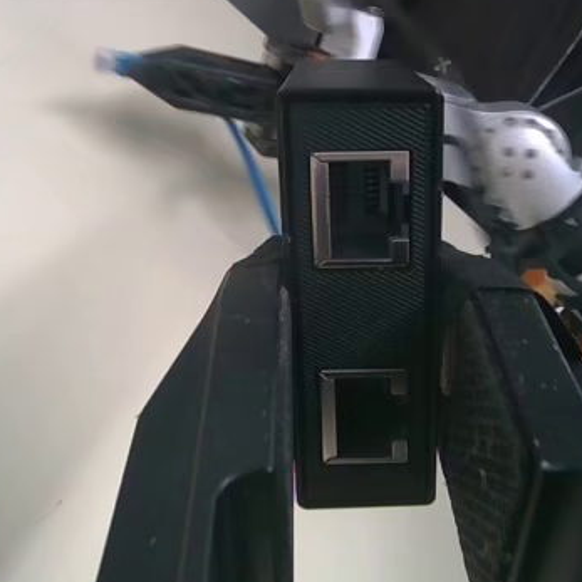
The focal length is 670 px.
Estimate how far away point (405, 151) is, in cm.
8.3
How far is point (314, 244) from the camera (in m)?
0.08
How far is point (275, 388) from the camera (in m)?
0.06
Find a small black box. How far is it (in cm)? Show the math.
Location: (358, 121)
Edge pixels: (287, 283), (436, 283)
Size in pixels = 436 − 287 = 149 px
Physical size ≈ 1.9 cm
Distance from the camera = focal length × physical size / size in pixels = 670 × 1.9 / 149 = 8.5 cm
